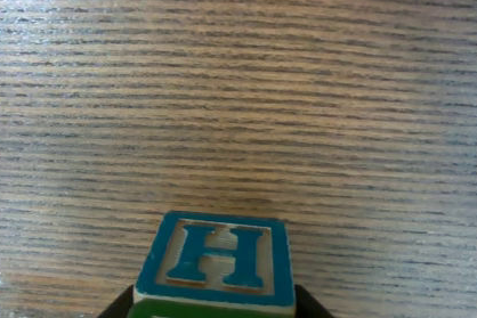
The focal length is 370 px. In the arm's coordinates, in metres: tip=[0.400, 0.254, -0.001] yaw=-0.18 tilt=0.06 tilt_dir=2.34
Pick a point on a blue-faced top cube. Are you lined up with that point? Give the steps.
Blue-faced top cube: pixel (218, 260)
Where the gripper would land: (217, 281)
Gap right in the picture ≈ 0.001 m
Gap up in the picture ≈ 0.022 m
Picture right, in the arm's axes = (cos(yaw), sin(yaw)) = (cos(-0.18), sin(-0.18)) = (0.984, -0.179)
Picture up, in the arm's axes = (-sin(yaw), cos(yaw)) = (0.179, 0.984)
Move = gap right · picture right + gap up · picture up = 0.001 · (0.984, -0.179) + 0.022 · (0.179, 0.984) = (0.005, 0.021) m
New position = tip + move = (0.400, 0.254) + (0.005, 0.021) = (0.405, 0.275) m
Distance to move = √(0.005² + 0.021²) = 0.022 m
Lined up (within 0.02 m)? 0.022 ≥ 0.02, so no
